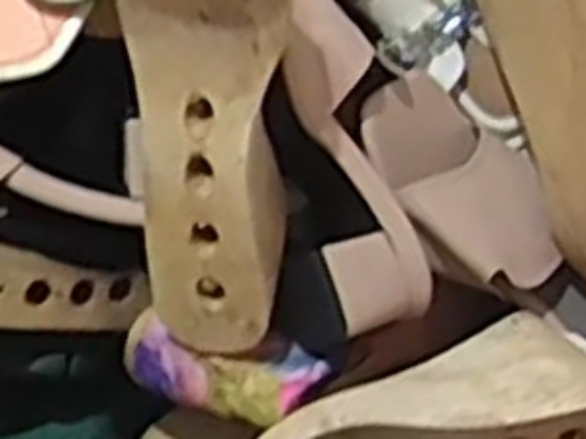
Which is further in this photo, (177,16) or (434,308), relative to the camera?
(434,308)

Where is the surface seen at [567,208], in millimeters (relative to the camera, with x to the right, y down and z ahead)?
(143, -6, 636)

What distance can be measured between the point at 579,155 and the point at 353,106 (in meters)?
0.119

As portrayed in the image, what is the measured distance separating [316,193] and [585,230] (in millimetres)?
143

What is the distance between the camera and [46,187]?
0.624m

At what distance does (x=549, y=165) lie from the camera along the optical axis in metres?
0.632

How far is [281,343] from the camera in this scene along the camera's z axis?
63.3 cm

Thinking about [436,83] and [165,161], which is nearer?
[165,161]

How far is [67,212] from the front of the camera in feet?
2.062

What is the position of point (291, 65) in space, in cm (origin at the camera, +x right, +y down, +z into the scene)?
(-0.1, -7.5, 60.8)

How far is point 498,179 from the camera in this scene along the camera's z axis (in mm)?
656

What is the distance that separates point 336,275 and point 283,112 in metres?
0.089

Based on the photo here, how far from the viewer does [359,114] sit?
2.102ft

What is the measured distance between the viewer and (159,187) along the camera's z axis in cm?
60.3

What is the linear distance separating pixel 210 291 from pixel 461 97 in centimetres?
19.7

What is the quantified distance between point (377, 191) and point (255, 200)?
0.070 meters

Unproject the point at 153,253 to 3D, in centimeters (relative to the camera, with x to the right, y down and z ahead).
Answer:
(-6.8, 1.7, 61.3)

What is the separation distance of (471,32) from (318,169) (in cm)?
12.5

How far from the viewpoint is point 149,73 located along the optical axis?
59.5 centimetres

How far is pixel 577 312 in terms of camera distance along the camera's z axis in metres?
0.672
